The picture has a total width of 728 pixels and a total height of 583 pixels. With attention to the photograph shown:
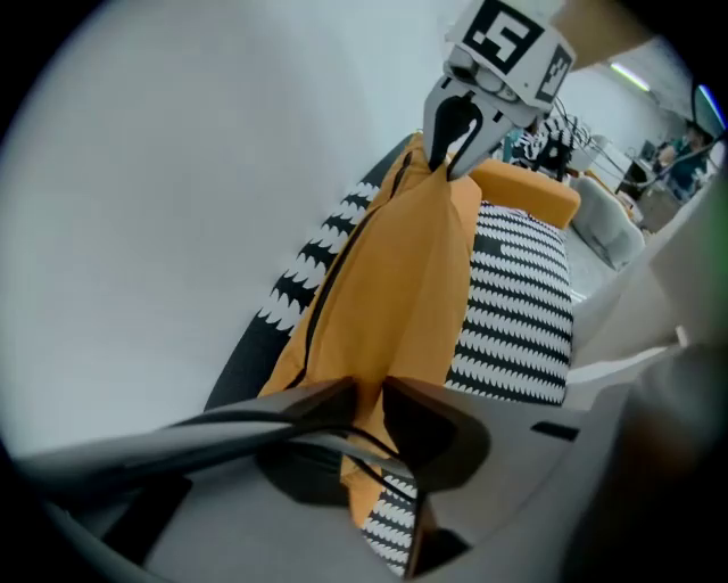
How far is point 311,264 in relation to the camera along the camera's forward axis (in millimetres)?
244

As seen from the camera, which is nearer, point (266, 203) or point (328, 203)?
point (266, 203)

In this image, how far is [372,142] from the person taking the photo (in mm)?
306

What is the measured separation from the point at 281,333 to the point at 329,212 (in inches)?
8.54

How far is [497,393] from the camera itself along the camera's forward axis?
0.317m

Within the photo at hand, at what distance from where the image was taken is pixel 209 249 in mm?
149

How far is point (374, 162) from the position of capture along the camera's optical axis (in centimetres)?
33.7

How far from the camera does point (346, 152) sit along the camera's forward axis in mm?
261

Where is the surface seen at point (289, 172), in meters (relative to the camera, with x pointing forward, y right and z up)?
(0.196, -0.102, 0.163)

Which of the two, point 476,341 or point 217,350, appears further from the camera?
point 476,341

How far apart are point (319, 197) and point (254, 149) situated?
126 millimetres

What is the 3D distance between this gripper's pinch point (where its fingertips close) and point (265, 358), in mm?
169

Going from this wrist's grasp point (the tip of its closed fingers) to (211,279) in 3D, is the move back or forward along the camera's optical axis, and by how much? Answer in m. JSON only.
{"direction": "forward", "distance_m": 0.050}

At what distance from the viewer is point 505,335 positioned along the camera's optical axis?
0.368 metres

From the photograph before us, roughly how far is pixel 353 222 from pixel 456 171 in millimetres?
173

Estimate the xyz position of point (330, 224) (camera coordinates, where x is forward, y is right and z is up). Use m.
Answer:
(0.272, -0.056, 0.112)

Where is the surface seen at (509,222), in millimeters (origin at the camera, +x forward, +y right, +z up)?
(513, 551, 264)

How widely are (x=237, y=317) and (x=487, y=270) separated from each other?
2.006 feet

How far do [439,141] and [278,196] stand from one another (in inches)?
8.41

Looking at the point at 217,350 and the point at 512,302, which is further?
the point at 512,302

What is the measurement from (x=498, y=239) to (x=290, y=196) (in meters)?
0.635

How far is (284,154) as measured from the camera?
0.177m

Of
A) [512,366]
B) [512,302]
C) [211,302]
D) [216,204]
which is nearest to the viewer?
[216,204]

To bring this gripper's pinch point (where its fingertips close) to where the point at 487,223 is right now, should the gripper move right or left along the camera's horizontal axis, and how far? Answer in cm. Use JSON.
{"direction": "right", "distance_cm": 44.8}

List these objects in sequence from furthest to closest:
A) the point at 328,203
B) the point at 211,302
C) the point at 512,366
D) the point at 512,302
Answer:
the point at 512,302
the point at 512,366
the point at 328,203
the point at 211,302

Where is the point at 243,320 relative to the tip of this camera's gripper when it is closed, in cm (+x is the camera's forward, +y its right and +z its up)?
(10.2, -17.7, 1.3)

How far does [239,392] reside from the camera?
18.1cm
